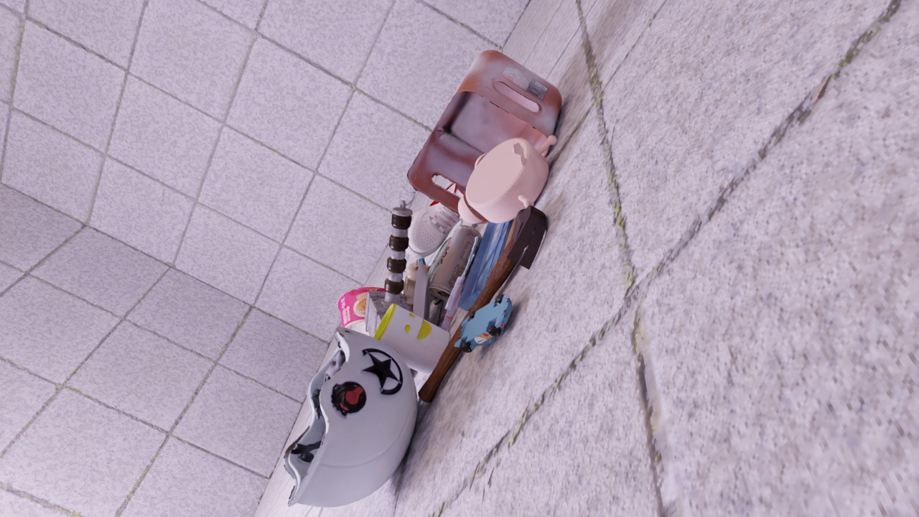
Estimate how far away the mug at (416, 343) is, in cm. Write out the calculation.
Edges: (379, 323), (440, 356)
Physical span parallel to the image plane: about 11.4 cm
Apparent span = sqrt((440 - 379)^2 + (356 - 323)^2) = 69 px
Focal length: about 660 px
Distance = focal length * physical span / apparent span = 660 * 11.4 / 69 = 109.0 cm
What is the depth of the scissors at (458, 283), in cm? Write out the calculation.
Edges: (475, 236), (443, 329)
Physical span parallel to the image plane: about 16.0 cm
Apparent span = sqrt((475 - 443)^2 + (329 - 236)^2) = 98 px
Distance = focal length * physical span / apparent span = 660 * 16.0 / 98 = 107.8 cm
